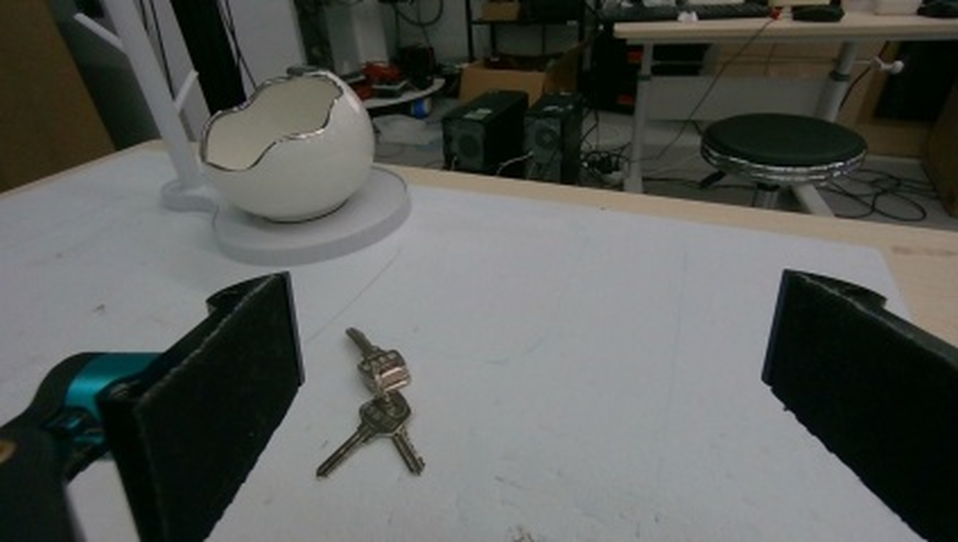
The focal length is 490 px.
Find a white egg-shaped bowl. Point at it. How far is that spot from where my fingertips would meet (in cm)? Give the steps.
Where the fingertips would meet: at (517, 299), depth ~ 11.2 cm
White egg-shaped bowl: at (288, 145), depth ~ 34.0 cm
Forward = object depth - fingertip depth = 34.0 - 11.2 = 22.8 cm
Right of the fingertips ~ -14.1 cm
Down from the fingertips ~ -9.3 cm
Total distance = sqrt(forward**2 + right**2 + down**2) = sqrt(22.8**2 + (-14.1)**2 + (-9.3)**2) = 28.4 cm
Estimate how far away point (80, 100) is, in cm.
169.9
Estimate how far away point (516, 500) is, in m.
0.205
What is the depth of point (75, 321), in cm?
32.6
